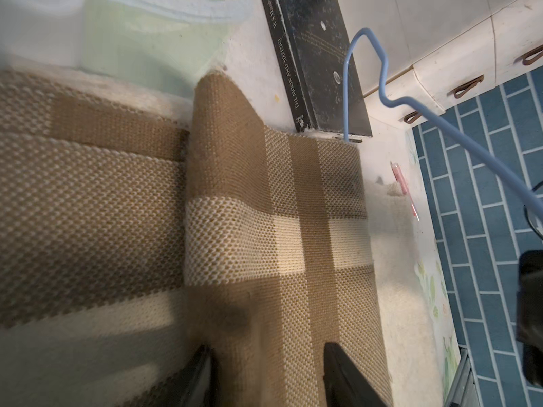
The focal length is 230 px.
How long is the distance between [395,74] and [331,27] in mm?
115

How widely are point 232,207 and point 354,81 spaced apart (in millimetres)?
282

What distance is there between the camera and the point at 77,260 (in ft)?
0.250

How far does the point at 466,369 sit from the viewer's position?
1.679 feet

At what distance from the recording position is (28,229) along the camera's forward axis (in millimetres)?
70

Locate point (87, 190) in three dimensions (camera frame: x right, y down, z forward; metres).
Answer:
(-0.067, -0.004, 0.083)

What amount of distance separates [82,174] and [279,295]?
107 millimetres

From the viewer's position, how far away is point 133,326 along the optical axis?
0.082 meters

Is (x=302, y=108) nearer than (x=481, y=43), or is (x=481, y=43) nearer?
(x=302, y=108)

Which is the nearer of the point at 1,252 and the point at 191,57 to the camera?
the point at 1,252

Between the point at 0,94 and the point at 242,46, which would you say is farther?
the point at 242,46

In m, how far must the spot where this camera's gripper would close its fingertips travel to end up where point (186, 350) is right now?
0.035

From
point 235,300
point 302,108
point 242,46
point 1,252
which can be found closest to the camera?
point 1,252

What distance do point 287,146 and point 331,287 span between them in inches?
3.70

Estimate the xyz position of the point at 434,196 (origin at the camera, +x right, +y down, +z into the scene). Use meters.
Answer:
(0.441, -0.014, 0.624)

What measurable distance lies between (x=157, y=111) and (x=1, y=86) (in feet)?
0.166

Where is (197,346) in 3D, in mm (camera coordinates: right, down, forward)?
(-31, 57, 93)

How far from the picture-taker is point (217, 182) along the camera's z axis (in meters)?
0.108

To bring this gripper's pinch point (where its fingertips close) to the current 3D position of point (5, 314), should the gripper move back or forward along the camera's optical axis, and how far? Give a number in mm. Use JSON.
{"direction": "back", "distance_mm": 29}

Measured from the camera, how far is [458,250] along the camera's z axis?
581mm

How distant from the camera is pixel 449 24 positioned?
289 mm

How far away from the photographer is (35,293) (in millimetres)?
68

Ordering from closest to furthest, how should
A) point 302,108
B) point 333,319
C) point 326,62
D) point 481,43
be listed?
point 333,319
point 302,108
point 326,62
point 481,43

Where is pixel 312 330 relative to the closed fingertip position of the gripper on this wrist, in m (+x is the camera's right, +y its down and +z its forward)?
(0.025, 0.016, 0.043)

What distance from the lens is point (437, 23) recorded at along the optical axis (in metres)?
0.297

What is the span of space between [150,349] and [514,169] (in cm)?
74.4

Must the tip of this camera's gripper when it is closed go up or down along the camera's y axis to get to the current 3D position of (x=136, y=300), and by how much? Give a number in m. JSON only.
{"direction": "up", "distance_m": 0.022}
